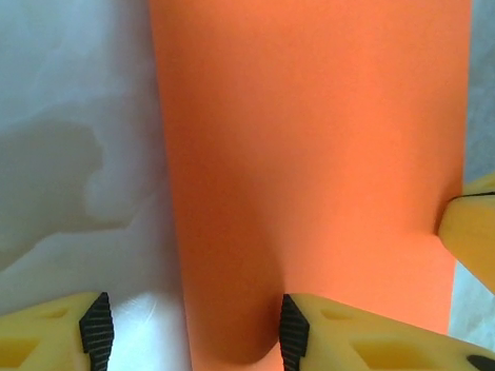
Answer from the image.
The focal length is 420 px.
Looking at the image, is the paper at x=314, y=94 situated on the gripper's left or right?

The paper at x=314, y=94? right.

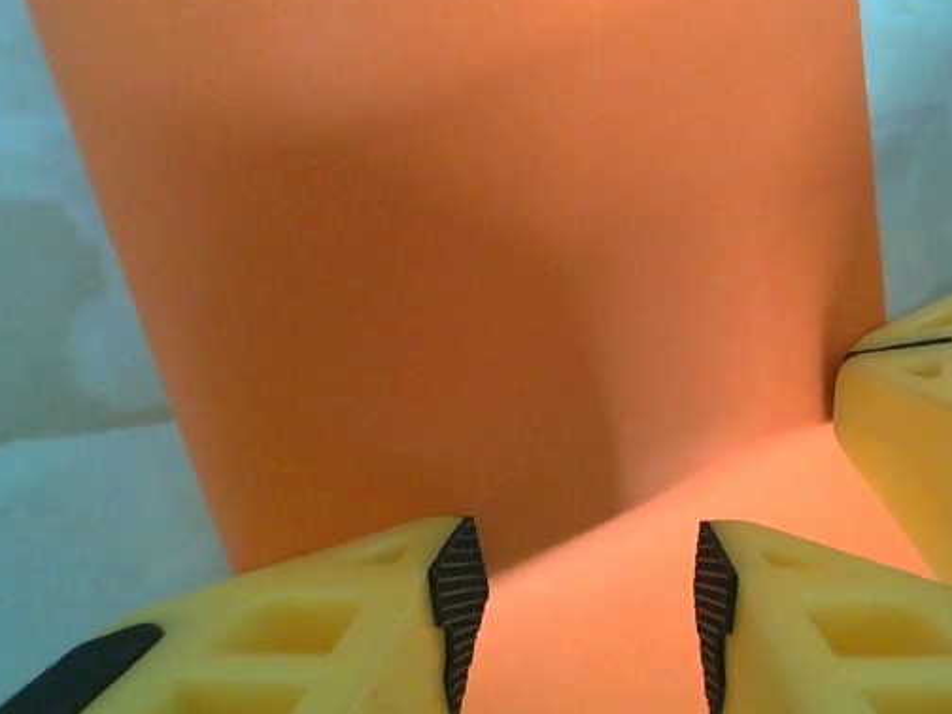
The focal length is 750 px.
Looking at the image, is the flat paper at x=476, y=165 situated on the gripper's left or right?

The flat paper at x=476, y=165? left.

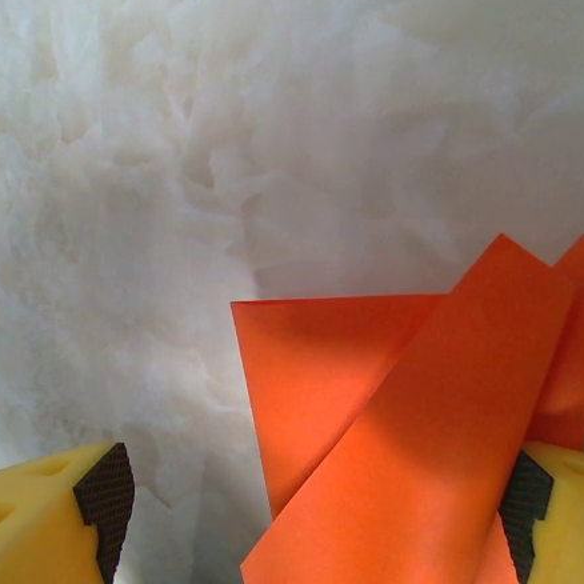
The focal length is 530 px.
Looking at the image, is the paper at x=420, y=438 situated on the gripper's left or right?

The paper at x=420, y=438? right.

